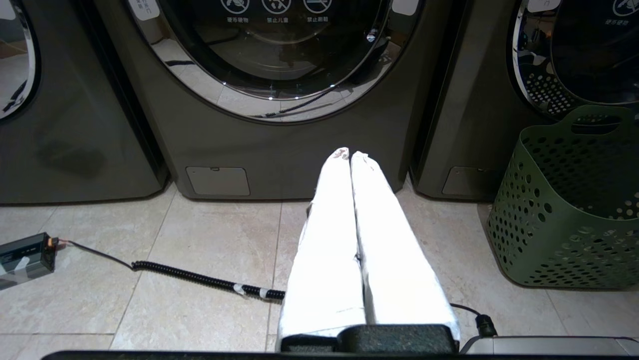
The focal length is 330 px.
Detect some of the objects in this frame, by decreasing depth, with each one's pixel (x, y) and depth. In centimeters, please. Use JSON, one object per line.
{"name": "gray washing machine", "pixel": [73, 127], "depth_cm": 76.7}
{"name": "gray washing machine", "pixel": [247, 99], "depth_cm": 70.8}
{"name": "gray washing machine", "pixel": [510, 67], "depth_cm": 66.1}
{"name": "green plastic laundry basket", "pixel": [564, 213], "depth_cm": 57.8}

